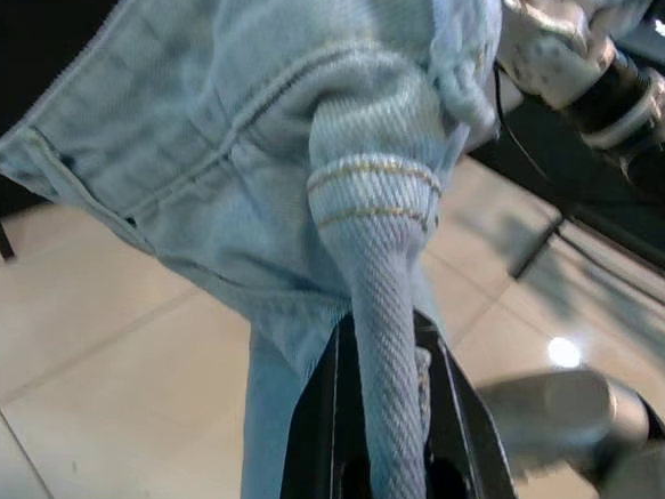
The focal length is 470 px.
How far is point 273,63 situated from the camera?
9.5 cm

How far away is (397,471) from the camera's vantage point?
6.2 cm

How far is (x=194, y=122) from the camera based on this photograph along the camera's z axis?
0.121 meters

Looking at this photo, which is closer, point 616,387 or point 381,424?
point 381,424

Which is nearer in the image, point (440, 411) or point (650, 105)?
point (440, 411)

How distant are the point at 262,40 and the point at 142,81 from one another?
4.7cm

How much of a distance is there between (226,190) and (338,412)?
0.239 feet

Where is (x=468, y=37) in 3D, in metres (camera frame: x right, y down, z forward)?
(0.026, -0.040, 0.086)

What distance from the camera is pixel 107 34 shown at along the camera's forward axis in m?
0.122

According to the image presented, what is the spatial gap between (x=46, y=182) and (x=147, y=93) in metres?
0.053

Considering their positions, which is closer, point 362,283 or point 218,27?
point 362,283

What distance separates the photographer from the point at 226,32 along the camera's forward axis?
4.11 inches

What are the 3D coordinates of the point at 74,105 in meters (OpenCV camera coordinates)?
(-0.075, -0.042, 0.134)

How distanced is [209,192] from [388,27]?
6.6 centimetres

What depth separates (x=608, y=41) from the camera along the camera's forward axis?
1.004ft

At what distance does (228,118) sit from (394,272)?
63 millimetres

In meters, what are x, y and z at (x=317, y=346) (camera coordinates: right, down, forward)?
(-0.004, 0.023, 0.109)

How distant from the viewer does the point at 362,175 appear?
0.074m

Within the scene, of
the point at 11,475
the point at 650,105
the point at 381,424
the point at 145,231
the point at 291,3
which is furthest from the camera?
the point at 11,475

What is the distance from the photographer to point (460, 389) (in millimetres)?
71

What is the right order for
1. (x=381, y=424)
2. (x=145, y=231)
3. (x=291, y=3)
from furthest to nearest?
(x=145, y=231), (x=291, y=3), (x=381, y=424)

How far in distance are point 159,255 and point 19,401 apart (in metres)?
0.976

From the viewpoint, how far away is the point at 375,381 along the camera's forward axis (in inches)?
2.63
